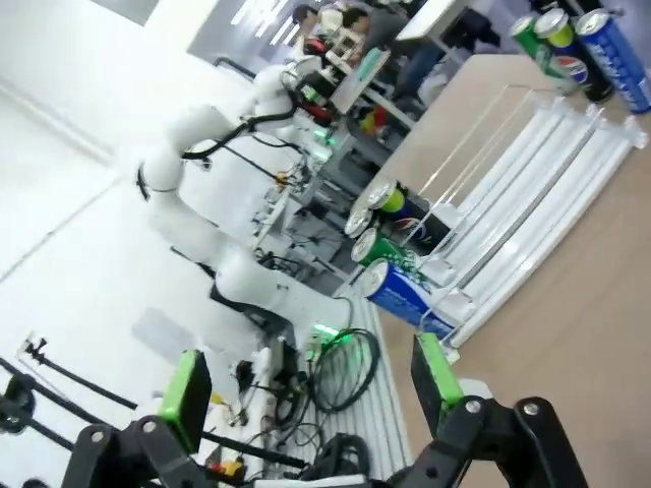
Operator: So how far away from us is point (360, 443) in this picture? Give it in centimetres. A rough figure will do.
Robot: 70 centimetres.
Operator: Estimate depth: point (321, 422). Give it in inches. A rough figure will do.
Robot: 34 inches.
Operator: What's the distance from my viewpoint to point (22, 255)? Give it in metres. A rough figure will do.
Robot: 2.12 metres.
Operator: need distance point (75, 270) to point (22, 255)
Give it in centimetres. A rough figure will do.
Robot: 47 centimetres.
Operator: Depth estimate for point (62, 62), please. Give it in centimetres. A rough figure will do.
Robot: 293 centimetres.
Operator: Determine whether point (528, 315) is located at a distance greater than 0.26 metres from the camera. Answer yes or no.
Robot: Yes.
